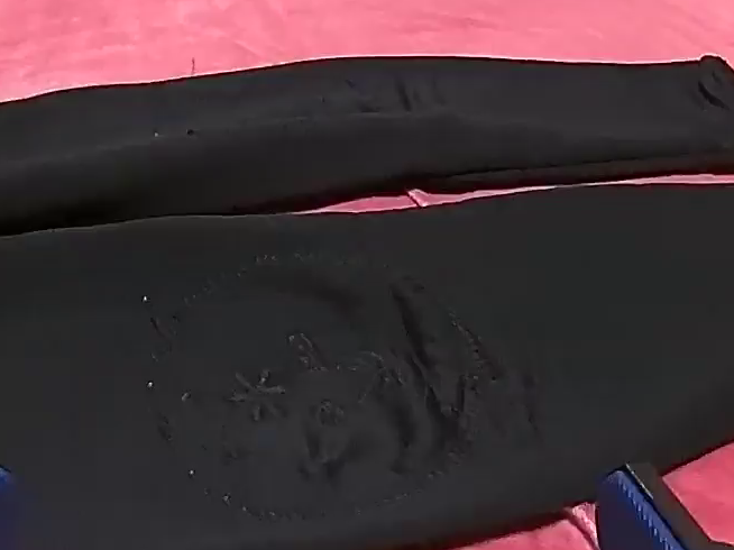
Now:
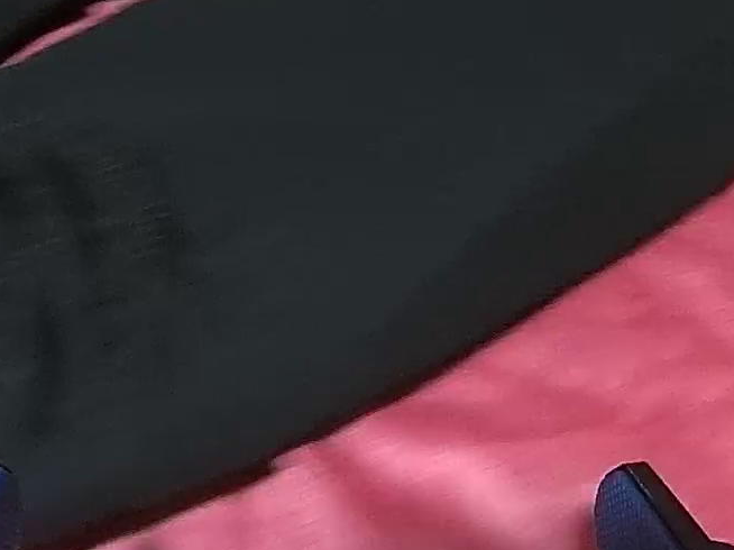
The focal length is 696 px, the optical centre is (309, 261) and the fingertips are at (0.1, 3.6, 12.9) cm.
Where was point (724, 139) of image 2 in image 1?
out of view
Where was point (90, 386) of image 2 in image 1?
[436, 461]
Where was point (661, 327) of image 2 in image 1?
out of view
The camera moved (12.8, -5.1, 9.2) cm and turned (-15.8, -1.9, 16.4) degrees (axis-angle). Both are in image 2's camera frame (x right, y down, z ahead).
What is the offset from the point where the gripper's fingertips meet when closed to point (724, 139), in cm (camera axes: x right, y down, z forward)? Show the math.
Match in image 1: out of view, so can't triangulate
Depth ≈ 17.5 cm
Right of the camera ≈ 12.1 cm
Down from the camera ≈ -3.6 cm
From the fingertips = (right, down, depth) - fingertips = (12.1, -3.6, 17.5) - (0.1, 3.6, 12.9) = (12.0, -7.2, 4.6) cm
Between the fingers? no
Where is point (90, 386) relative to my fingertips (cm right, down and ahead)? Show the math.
Match in image 1: (436, 461)
Lens distortion: small
Corrected for the turn = (436, 461) rotated by (15.8, 1.9, -16.4) degrees = (479, 221)
Shift in x = 479 - 90 = 389 px
Pixels from centre = 479 - 309 = 170 px
Depth = (focal length × move right - pixels from centre × move ahead) / shift = (696 × 12.8 - 170 × 9.2) / 389 = (8908.8 - 1564) / 389 = 7344.8 / 389 = 18.9 cm
Right of the camera ≈ -6.2 cm
Down from the camera ≈ 3.6 cm
From the fingertips = (right, down, depth) - fingertips = (-6.2, 3.6, 18.9) - (0.1, 3.6, 12.9) = (-6.3, 0.0, 6.0) cm
Between the fingers? no
